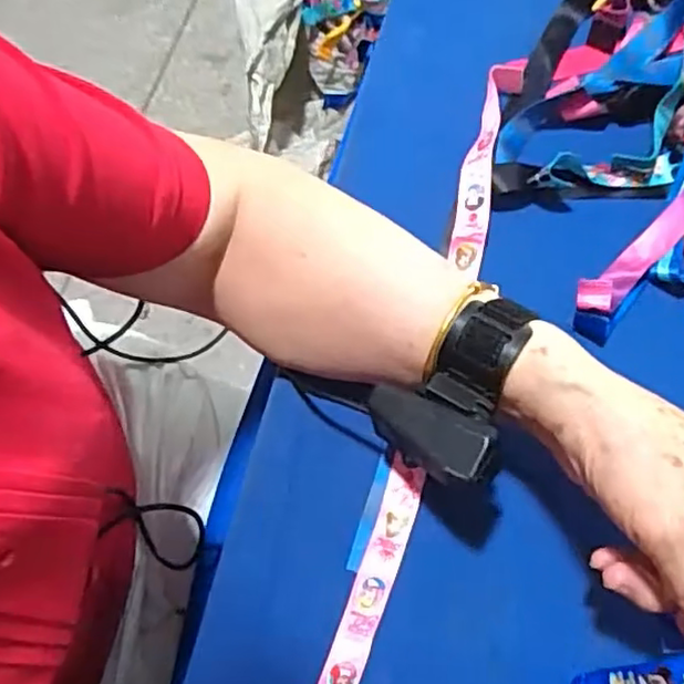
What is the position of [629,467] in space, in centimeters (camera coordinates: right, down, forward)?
(11.9, 5.2, 27.5)

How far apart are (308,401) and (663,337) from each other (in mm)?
214

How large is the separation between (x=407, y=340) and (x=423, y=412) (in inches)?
1.46

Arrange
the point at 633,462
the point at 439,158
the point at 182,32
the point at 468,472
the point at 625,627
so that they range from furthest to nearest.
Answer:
the point at 182,32, the point at 439,158, the point at 625,627, the point at 468,472, the point at 633,462

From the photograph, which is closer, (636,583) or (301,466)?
(636,583)

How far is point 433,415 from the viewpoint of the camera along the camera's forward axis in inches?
12.83

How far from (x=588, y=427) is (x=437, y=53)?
32.2 cm

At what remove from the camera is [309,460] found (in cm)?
40.1

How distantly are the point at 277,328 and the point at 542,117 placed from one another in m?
0.221

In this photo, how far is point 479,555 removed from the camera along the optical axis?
38.2 cm

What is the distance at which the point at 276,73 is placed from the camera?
1.008m

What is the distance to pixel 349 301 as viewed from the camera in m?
0.353

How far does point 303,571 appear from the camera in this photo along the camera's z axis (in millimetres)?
387

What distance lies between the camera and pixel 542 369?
307mm

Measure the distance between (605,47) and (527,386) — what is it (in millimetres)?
277

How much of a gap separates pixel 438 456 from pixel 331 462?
95 millimetres

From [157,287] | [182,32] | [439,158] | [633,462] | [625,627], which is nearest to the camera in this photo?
[633,462]

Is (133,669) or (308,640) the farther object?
(133,669)

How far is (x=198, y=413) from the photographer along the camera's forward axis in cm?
51.5

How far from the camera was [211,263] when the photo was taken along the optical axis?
0.383 metres

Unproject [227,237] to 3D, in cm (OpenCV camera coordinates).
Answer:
(-5.9, -5.3, 37.3)

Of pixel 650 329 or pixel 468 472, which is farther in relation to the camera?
pixel 650 329

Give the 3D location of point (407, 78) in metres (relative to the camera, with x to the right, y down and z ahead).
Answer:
(0.047, -0.183, 0.497)
